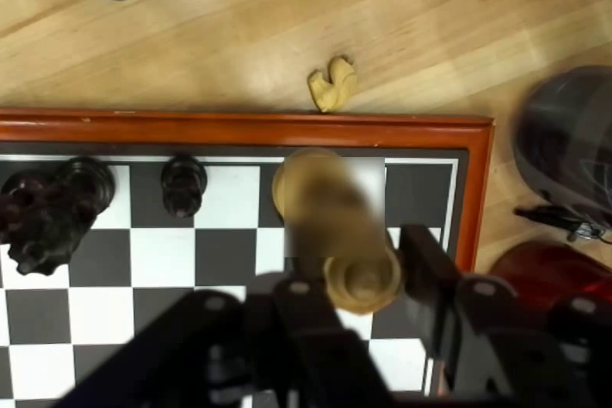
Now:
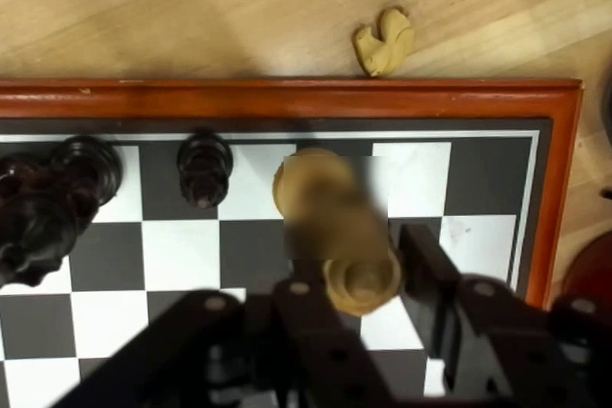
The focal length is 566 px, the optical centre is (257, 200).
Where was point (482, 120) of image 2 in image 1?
[412, 149]
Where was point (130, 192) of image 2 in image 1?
[121, 204]
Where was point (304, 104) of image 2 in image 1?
[266, 134]
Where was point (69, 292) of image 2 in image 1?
[67, 287]
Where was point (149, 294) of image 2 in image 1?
[135, 290]
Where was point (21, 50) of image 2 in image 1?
[32, 84]
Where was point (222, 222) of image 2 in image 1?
[197, 230]
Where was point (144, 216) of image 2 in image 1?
[132, 224]
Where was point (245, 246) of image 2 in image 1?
[218, 251]
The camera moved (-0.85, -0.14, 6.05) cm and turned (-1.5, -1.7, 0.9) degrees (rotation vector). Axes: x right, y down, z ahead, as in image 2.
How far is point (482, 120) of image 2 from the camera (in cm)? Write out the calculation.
In image 1: (412, 149)
Lens distortion: small
With the camera's turn undone = (412, 149) rotated by (1.5, 1.7, -0.9) degrees = (430, 131)
Shift in x = 430 - 482 = -52 px
Pixels from centre = 430 - 257 = 173 px
Depth = (focal length · move right - pixels from centre · move ahead) / shift = (566 · (-0.85) - 173 · 6.05) / (-52) = (-481.1 - 1046.65) / (-52) = -1527.75 / (-52) = 29.4 cm
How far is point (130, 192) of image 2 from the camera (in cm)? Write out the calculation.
In image 1: (121, 204)
Lens distortion: small
With the camera's turn undone = (121, 204) rotated by (1.5, 1.7, -0.9) degrees = (139, 191)
Shift in x = 139 - 130 = 9 px, too small to triangulate
Estimated depth ≈ 28.6 cm
